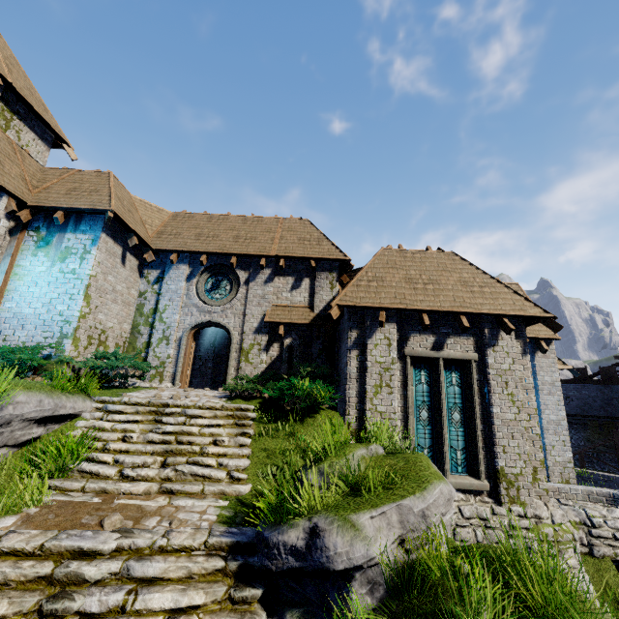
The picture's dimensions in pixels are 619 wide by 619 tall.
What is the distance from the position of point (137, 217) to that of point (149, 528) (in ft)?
43.0

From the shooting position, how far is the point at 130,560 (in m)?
4.50

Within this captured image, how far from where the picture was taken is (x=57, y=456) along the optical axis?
6.30 m

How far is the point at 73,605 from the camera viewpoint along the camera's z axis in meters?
3.84

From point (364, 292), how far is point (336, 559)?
778 centimetres

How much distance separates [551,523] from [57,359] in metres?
15.5

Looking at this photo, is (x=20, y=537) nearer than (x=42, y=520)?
Yes

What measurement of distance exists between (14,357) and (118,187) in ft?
27.7

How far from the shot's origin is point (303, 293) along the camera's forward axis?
1380cm

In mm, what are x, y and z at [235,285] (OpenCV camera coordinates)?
(-3328, -1066, 13922)

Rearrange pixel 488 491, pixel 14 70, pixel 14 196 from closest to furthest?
pixel 488 491
pixel 14 196
pixel 14 70

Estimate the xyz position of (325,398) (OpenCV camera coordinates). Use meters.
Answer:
(0.47, 2.62, 9.06)

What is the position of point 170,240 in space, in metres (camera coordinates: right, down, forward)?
(-6.46, -3.22, 14.40)

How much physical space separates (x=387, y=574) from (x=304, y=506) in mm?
1332

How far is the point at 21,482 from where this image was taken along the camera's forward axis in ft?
19.8

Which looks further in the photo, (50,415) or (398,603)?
(50,415)

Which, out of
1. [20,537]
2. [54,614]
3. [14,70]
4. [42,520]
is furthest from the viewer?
[14,70]

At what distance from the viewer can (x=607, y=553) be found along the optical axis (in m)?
9.01

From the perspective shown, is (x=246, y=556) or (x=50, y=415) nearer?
(x=246, y=556)

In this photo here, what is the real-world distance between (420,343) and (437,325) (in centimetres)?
89

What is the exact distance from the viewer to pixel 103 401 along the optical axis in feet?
29.0

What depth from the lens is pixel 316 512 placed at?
4477 millimetres

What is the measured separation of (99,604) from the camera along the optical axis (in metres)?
3.96
